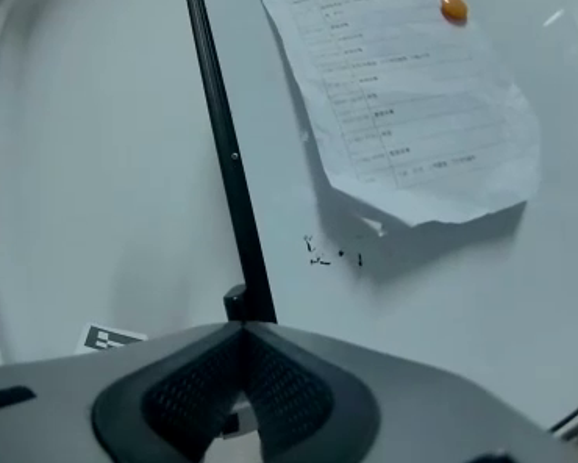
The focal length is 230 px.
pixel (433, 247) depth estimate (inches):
7.3
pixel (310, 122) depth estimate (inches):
7.3
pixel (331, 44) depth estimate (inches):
6.7
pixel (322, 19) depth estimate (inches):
6.7
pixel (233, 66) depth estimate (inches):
7.3
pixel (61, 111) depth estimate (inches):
16.5
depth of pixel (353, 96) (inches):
6.6
